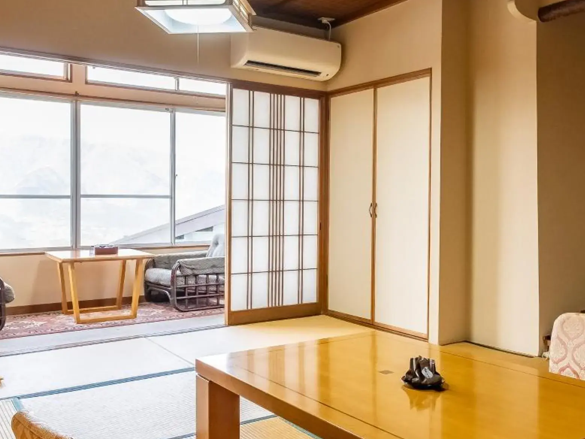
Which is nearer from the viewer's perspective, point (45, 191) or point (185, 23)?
point (185, 23)

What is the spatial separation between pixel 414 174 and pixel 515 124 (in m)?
0.89

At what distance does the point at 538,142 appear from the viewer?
4.15 metres

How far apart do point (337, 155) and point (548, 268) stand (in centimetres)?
235

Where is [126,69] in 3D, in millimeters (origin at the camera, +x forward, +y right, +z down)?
(5015, -1323, -1208)

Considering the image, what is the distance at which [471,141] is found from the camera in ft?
15.4

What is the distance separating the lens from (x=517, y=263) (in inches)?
170

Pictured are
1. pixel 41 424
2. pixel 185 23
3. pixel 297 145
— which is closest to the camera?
pixel 41 424

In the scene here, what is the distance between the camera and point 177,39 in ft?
17.0

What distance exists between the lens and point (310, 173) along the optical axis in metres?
6.05

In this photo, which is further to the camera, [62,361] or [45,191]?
[45,191]

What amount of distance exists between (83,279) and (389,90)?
13.4ft

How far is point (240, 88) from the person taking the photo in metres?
5.59

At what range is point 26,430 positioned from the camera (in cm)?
147

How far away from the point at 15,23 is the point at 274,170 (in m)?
2.44

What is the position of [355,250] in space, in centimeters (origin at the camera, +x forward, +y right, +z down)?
(558, 59, 28)

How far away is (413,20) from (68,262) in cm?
372

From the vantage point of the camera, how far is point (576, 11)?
3.90 meters

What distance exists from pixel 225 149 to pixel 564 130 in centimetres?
321

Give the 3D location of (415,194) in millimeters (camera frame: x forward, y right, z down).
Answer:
(4836, 1003, -207)

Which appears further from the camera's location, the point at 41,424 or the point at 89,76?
the point at 89,76

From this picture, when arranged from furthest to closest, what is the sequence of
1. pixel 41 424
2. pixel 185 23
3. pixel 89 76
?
pixel 89 76 > pixel 185 23 > pixel 41 424

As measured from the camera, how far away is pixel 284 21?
5.64 metres
